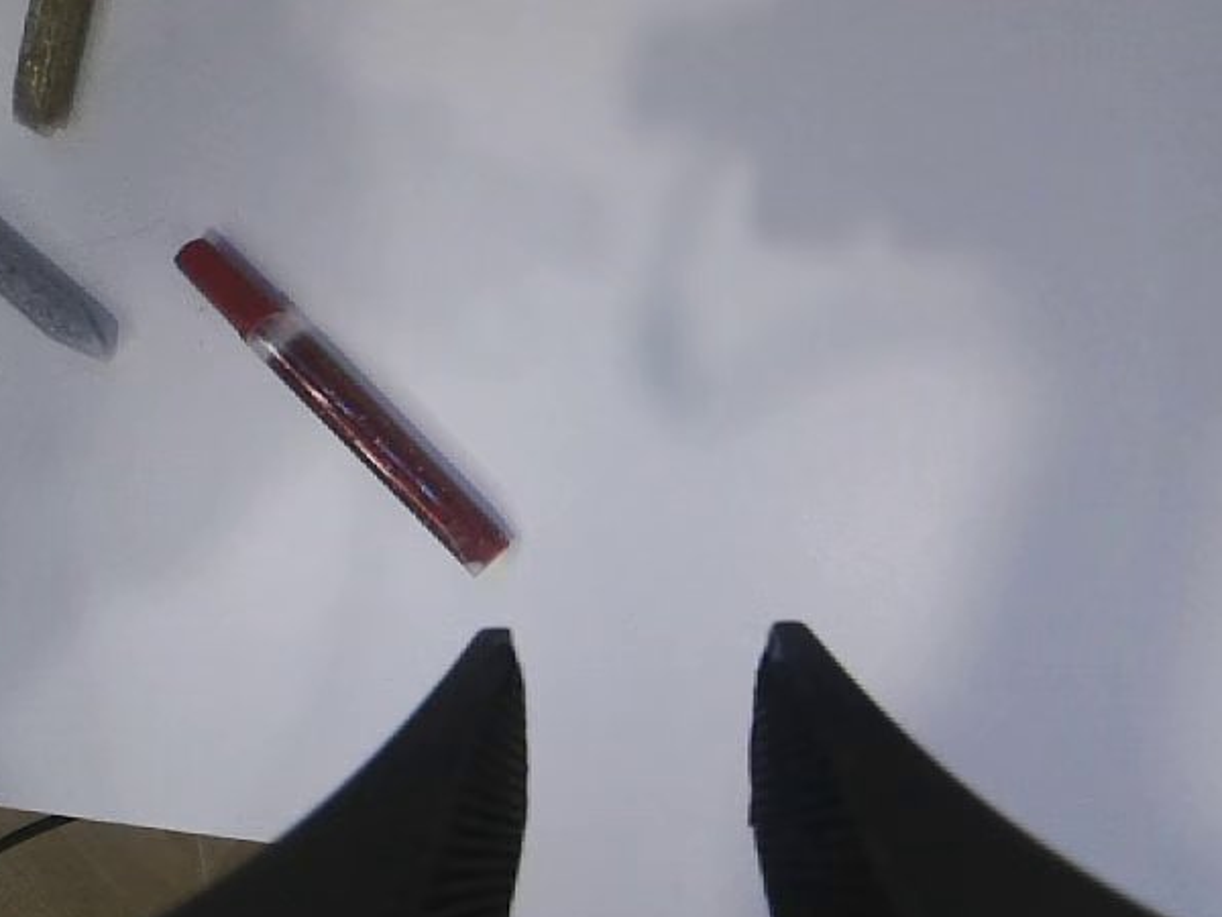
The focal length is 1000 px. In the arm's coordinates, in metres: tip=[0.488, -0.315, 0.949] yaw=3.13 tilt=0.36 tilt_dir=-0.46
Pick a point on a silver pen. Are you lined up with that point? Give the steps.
Silver pen: at (49, 290)
Where the gripper would land: (808, 389)
Gap right in the image ≈ -0.243 m
Gap up in the image ≈ 0.017 m
Image right, in the arm's axes = (cos(yaw), sin(yaw)) = (cos(3.13), sin(3.13)) = (-1.000, 0.012)
Image up, in the arm's axes = (-sin(yaw), cos(yaw)) = (-0.012, -1.000)
Move = gap right · image right + gap up · image up = -0.243 · (-1.000, 0.012) + 0.017 · (-0.012, -1.000) = (0.243, -0.020) m
New position = tip + move = (0.488, -0.315) + (0.243, -0.020) = (0.731, -0.335) m
Distance to move = √(0.243² + (-0.020)²) = 0.244 m
Lined up (within 0.02 m)? 0.244 ≥ 0.02, so no
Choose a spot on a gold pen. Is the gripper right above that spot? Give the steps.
Gold pen: at (53, 58)
Where the gripper would land: (808, 389)
Gap right in the image ≈ -0.228 m
Gap up in the image ≈ 0.086 m
Image right, in the arm's axes = (cos(yaw), sin(yaw)) = (cos(3.13), sin(3.13)) = (-1.000, 0.012)
Image up, in the arm's axes = (-sin(yaw), cos(yaw)) = (-0.012, -1.000)
Move = gap right · image right + gap up · image up = -0.228 · (-1.000, 0.012) + 0.086 · (-0.012, -1.000) = (0.227, -0.089) m
New position = tip + move = (0.488, -0.315) + (0.227, -0.089) = (0.715, -0.404) m
Distance to move = √(0.227² + (-0.089)²) = 0.244 m
Lined up (within 0.02 m)? 0.244 ≥ 0.02, so no
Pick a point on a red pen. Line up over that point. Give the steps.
Red pen: at (343, 400)
Where the gripper would land: (808, 389)
Gap right in the image ≈ -0.135 m
Gap up in the image ≈ -0.011 m
Image right, in the arm's axes = (cos(yaw), sin(yaw)) = (cos(3.13), sin(3.13)) = (-1.000, 0.012)
Image up, in the arm's axes = (-sin(yaw), cos(yaw)) = (-0.012, -1.000)
Move = gap right · image right + gap up · image up = -0.135 · (-1.000, 0.012) + (-0.011) · (-0.012, -1.000) = (0.135, 0.009) m
New position = tip + move = (0.488, -0.315) + (0.135, 0.009) = (0.623, -0.306) m
Distance to move = √(0.135² + 0.009²) = 0.135 m
Lined up already (within 0.02 m)? 0.135 ≥ 0.02, so no
